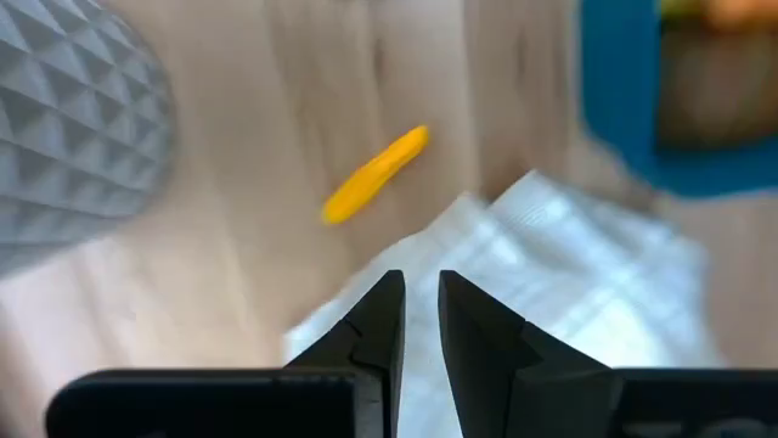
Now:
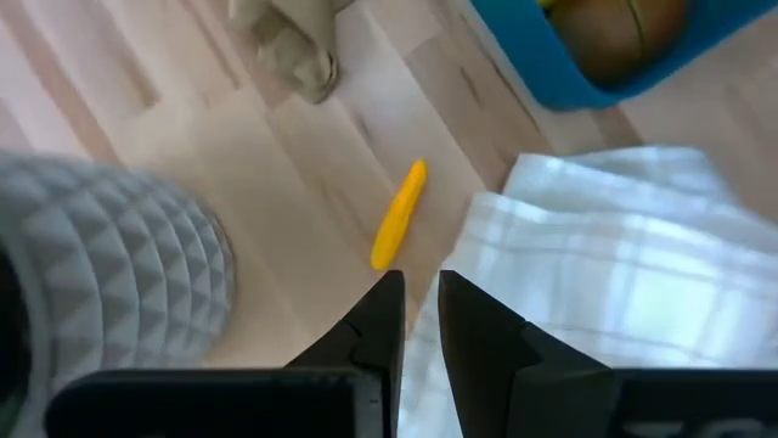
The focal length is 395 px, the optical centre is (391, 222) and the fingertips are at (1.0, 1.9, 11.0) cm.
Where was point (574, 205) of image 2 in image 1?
[555, 256]
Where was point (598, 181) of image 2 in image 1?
[588, 248]
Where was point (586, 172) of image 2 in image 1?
[582, 232]
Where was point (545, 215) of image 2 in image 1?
[521, 260]
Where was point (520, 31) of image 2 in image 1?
[615, 41]
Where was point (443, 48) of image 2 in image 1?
[515, 4]
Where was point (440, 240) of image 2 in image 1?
[410, 214]
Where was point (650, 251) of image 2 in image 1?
[601, 322]
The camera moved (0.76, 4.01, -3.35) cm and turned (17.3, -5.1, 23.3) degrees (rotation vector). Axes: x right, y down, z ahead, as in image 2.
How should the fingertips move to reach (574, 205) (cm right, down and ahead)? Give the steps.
In image 1: (555, 256)
Lens distortion: small
Without the rotation = (555, 256) rotated by (-17.3, 5.1, -23.3) degrees = (632, 299)
Shift in y = 299 - 205 = 94 px
Pixels from centre = 299 - 222 = 77 px
Depth = (focal length * move down - pixels from centre * move ahead) / shift = (395 * 4.01 - 77 * (-3.35)) / 94 = (1583.95 - (-257.95)) / 94 = 1841.9 / 94 = 19.6 cm
Right of the camera = (x - centre x) * depth / focal length = (574 - 391) * 19.6 / 395 = 9.1 cm
Down from the camera = (y - centre y) * depth / focal length = (205 - 222) * 19.6 / 395 = -0.8 cm
Offset = (right, down, depth) - fingertips = (9.1, -0.8, 19.6) - (1.0, 1.9, 11.0) = (8.1, -2.7, 8.6) cm
Would closing now pinch that exact spot? no
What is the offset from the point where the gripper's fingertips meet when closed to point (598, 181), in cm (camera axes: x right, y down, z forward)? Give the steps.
In image 1: (588, 248)
Lens distortion: small
Without the rotation = (588, 248) rotated by (-17.3, 5.1, -23.3) degrees = (660, 277)
Shift in y = 277 - 181 = 96 px
Pixels from centre = 277 - 222 = 55 px
Depth = (focal length * move down - pixels from centre * move ahead) / shift = (395 * 4.01 - 55 * (-3.35)) / 96 = (1583.95 - (-184.25)) / 96 = 1768.2 / 96 = 18.4 cm
Right of the camera = (x - centre x) * depth / focal length = (598 - 391) * 18.4 / 395 = 9.6 cm
Down from the camera = (y - centre y) * depth / focal length = (181 - 222) * 18.4 / 395 = -1.9 cm
Offset = (right, down, depth) - fingertips = (9.6, -1.9, 18.4) - (1.0, 1.9, 11.0) = (8.6, -3.8, 7.4) cm
Would closing now pinch that exact spot? no
